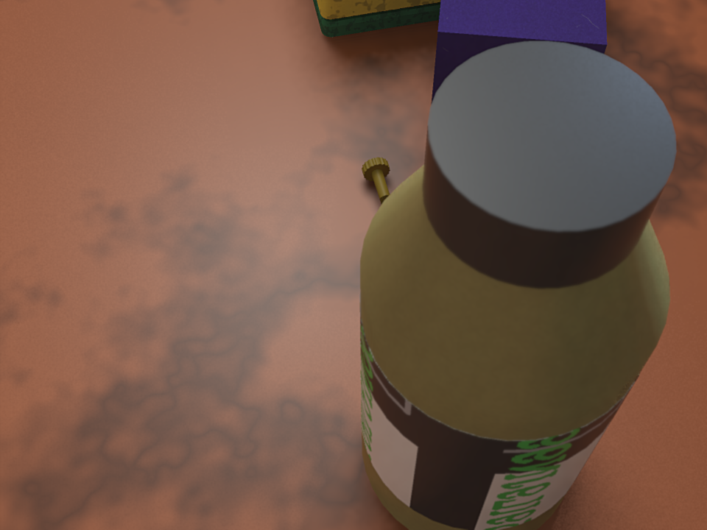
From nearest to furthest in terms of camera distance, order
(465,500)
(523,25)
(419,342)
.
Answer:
(419,342) → (465,500) → (523,25)

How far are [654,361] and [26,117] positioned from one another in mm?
179

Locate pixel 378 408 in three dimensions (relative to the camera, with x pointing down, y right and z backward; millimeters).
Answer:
(24, 4, -154)

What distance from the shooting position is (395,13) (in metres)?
0.265

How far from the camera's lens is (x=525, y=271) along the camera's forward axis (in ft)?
0.362

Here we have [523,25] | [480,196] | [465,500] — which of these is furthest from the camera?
[523,25]

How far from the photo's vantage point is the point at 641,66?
26.0 cm

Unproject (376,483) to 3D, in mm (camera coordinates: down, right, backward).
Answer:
(46, 5, -189)

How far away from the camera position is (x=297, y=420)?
20.4 cm

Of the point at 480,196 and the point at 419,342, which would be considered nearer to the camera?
the point at 480,196

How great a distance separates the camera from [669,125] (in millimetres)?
110

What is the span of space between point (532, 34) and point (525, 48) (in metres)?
0.101

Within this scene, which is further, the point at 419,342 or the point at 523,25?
the point at 523,25

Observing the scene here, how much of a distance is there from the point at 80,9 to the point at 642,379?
7.68 inches

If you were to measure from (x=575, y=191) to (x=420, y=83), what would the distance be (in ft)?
0.521

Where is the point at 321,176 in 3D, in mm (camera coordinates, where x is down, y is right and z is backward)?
(-24, -9, -240)

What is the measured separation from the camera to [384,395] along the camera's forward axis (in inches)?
5.77

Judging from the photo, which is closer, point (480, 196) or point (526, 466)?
point (480, 196)

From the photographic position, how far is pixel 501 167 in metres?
0.107

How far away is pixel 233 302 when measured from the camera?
22.0cm

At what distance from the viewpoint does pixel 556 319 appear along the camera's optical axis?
0.117 meters

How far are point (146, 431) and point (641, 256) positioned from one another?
4.90 inches
